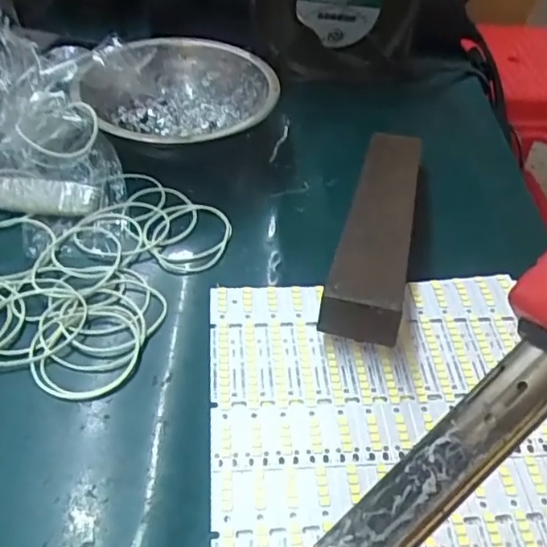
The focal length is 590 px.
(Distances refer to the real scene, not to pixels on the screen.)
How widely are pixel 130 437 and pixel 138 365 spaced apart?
36 mm

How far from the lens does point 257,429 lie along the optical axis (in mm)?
217

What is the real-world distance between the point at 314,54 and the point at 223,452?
12.73 inches

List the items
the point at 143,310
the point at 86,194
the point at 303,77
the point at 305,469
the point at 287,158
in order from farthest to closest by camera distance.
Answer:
the point at 303,77, the point at 287,158, the point at 86,194, the point at 143,310, the point at 305,469

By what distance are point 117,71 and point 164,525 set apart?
0.272 meters

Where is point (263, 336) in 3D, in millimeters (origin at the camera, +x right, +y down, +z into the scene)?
(-4, 27, 246)

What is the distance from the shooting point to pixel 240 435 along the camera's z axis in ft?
0.703

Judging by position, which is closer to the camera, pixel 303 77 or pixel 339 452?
pixel 339 452

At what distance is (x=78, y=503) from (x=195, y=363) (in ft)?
0.250

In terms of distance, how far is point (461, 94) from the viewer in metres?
0.466

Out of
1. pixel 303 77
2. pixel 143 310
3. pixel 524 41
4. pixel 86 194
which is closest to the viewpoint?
pixel 143 310

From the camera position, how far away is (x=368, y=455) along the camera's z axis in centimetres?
21.2

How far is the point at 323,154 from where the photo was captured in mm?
387

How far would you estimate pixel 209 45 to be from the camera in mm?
409

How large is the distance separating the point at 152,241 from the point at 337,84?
0.213 metres

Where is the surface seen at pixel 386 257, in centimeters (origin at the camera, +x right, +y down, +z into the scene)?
(5.0, -0.7, 26.2)

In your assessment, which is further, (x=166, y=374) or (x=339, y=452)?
(x=166, y=374)

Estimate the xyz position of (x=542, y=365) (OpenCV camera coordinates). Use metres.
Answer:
(0.062, 0.021, 0.136)

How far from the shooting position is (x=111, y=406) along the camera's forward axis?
0.834 ft

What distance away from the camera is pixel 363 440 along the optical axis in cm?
21.6

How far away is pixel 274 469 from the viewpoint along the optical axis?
0.679 ft

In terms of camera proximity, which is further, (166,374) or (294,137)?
(294,137)

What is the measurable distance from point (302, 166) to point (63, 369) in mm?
197
